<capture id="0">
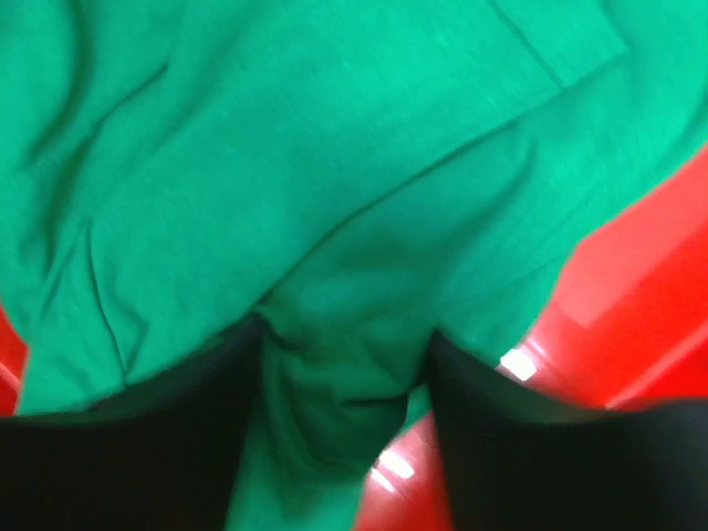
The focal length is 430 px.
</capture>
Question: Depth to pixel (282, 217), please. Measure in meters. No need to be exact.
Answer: 0.13

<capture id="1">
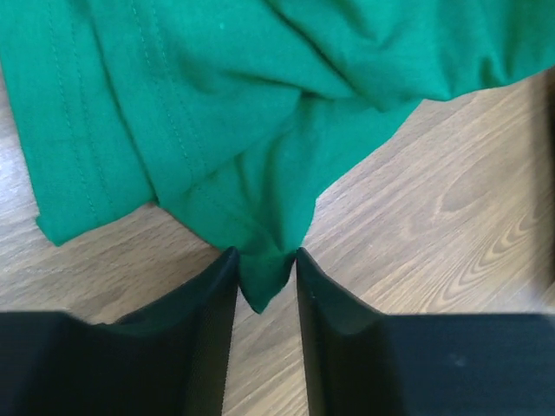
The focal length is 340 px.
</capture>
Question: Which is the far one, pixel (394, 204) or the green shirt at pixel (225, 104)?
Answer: pixel (394, 204)

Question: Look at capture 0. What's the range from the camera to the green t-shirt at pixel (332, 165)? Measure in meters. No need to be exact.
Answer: 0.12

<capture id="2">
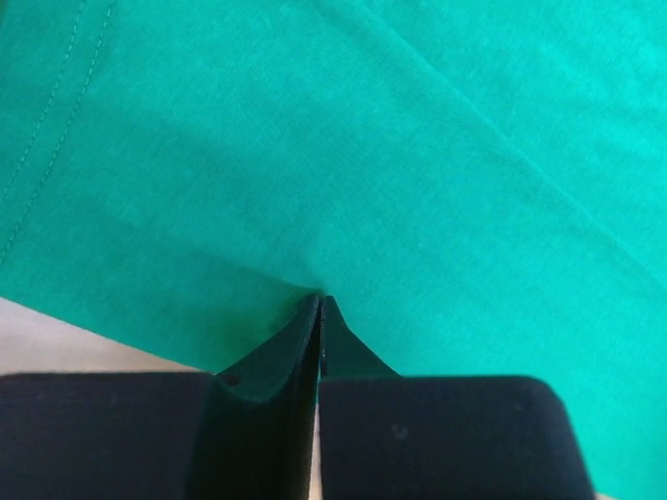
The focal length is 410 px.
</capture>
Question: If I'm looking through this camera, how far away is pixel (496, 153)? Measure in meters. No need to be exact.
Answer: 0.17

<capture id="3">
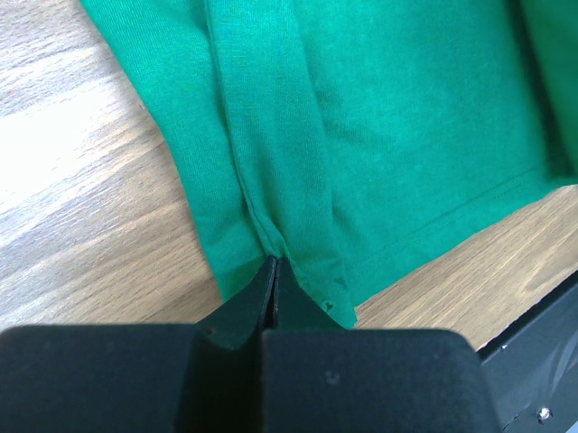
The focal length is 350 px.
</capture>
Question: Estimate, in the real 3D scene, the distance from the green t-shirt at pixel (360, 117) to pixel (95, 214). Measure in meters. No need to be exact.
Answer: 0.11

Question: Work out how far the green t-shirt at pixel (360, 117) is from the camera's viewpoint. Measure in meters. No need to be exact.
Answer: 0.15

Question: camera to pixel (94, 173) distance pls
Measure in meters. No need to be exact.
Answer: 0.12

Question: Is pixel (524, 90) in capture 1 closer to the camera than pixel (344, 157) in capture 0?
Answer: No.

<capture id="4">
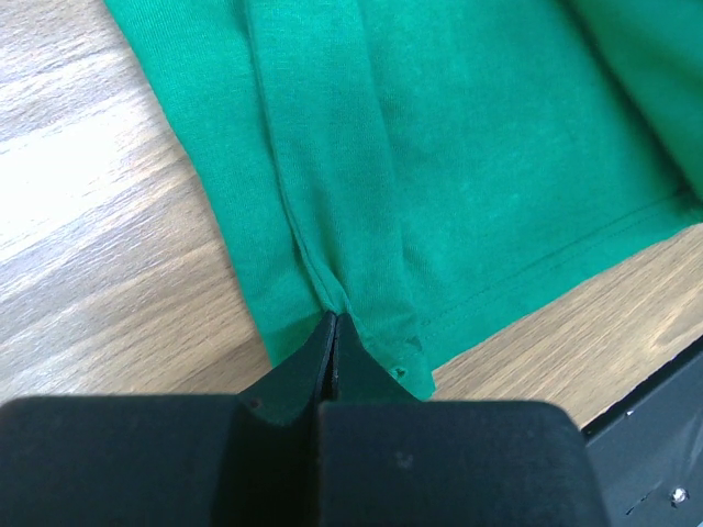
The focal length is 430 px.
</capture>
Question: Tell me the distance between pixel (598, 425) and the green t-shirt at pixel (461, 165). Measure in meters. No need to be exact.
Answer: 0.16

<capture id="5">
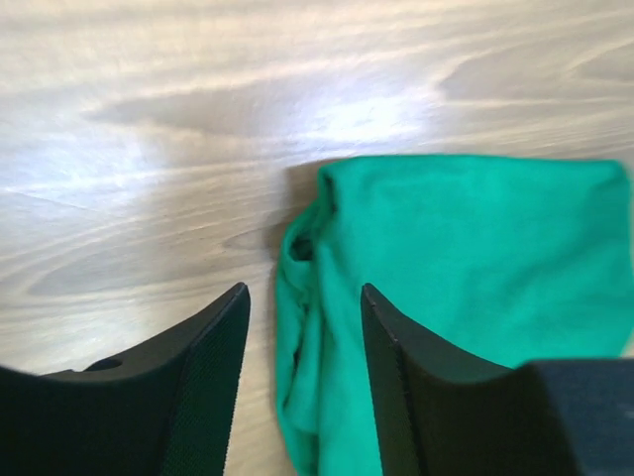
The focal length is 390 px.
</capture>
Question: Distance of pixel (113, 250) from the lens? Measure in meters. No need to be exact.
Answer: 0.20

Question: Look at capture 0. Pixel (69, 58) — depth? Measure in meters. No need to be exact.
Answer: 0.13

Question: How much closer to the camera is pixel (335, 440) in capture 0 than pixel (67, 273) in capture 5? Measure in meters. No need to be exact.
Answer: 0.07

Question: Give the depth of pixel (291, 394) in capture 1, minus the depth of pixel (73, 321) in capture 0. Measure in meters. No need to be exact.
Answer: 0.04

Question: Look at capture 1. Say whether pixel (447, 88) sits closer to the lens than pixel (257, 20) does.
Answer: No.

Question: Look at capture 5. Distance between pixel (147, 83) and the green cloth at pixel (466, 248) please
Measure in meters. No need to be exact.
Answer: 0.21

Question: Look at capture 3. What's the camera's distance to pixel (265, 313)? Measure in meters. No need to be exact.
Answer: 0.09

